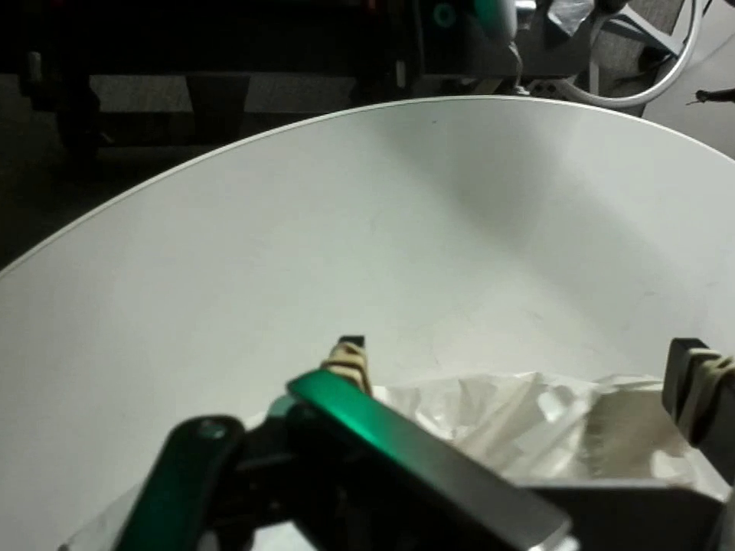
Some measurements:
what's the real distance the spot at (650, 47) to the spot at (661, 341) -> 131.3cm
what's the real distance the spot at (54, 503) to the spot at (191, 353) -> 10.5cm
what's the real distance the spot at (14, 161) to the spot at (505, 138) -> 101.9cm
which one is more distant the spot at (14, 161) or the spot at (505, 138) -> the spot at (14, 161)
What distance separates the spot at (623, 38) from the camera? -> 141.7cm
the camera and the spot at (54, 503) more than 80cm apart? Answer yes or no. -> no
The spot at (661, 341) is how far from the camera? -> 39.3cm
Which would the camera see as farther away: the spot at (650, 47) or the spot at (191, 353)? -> the spot at (650, 47)
